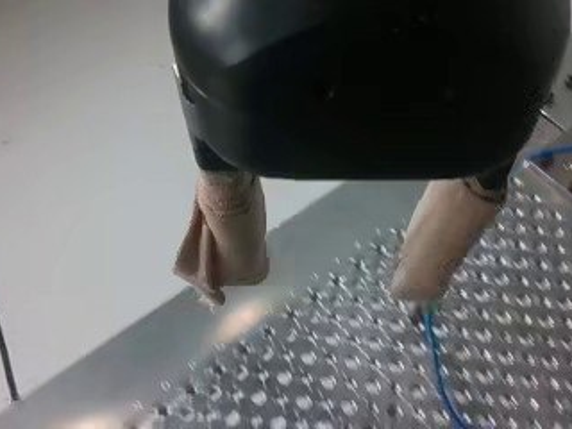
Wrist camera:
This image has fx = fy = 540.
How far away from the viewer does the spot at pixel (553, 338) sit in millimetres?
Answer: Roughly 353 millimeters from the viewpoint.
From the spot at pixel (335, 329), how far is the spot at pixel (120, 256) in millimetres?
Answer: I get 161 millimeters.
Give the depth of the spot at pixel (136, 50) relative to the camera. Report lengths in millimetres.
Answer: The spot at pixel (136, 50) sits about 500 millimeters away.
Give the 3D distance separating the spot at pixel (553, 338) and the spot at pixel (143, 372). Report lengths in millimetres.
Answer: That's roughly 269 millimeters.
Is the gap between the camera and the spot at pixel (143, 372) smaller than 800 millimeters? Write 1 for yes and 0 for no.
Answer: 1
distance from the spot at pixel (331, 345) to the spot at pixel (136, 50) in millimetres?
Answer: roughly 320 millimeters
